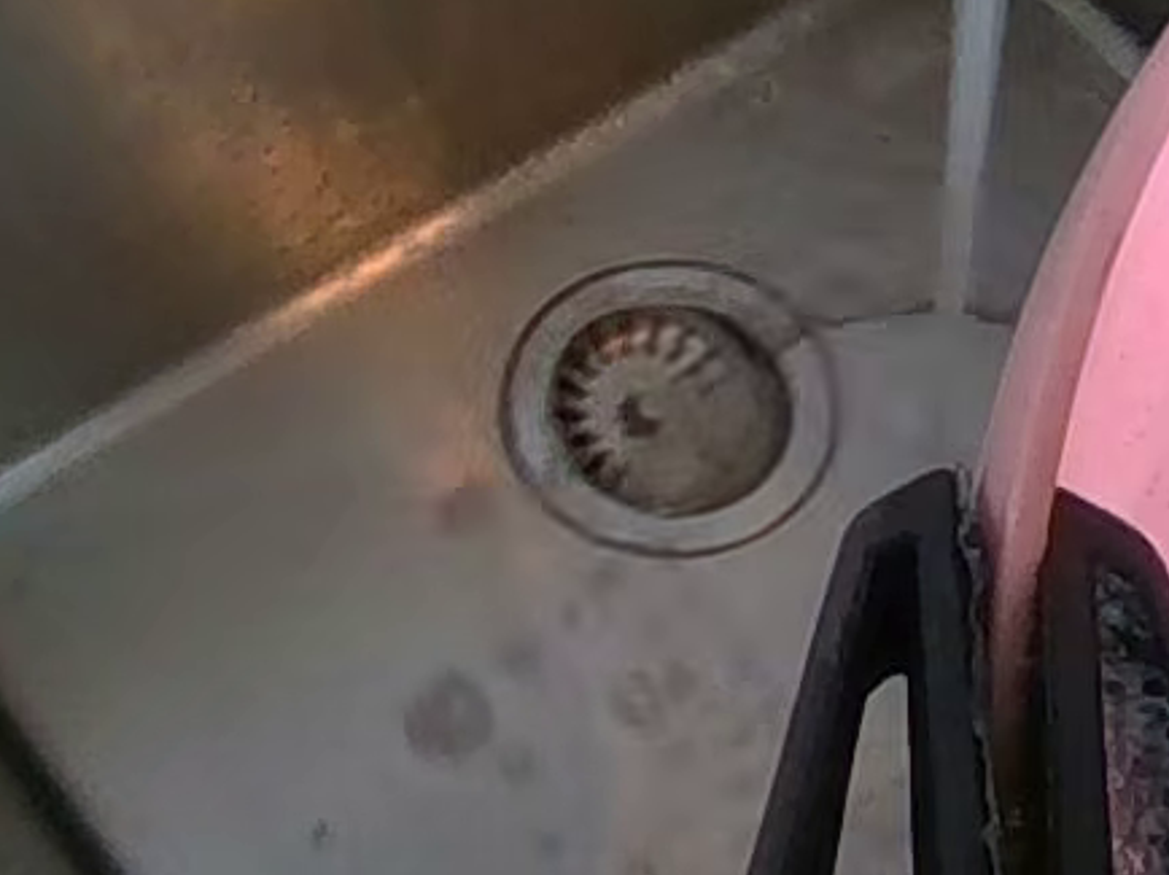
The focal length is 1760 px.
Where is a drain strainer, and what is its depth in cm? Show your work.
Pixel: (661, 389)
Endpoints: (505, 407), (830, 407)
Size in pixels = 830 - 505 = 325 px
Physical size ≈ 11.1 cm
Depth = focal length · physical size / size in pixels = 1760 · 11.1 / 325 = 60.1 cm
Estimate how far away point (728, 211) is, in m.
0.63
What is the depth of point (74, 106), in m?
0.47
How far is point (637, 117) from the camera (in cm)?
63.7
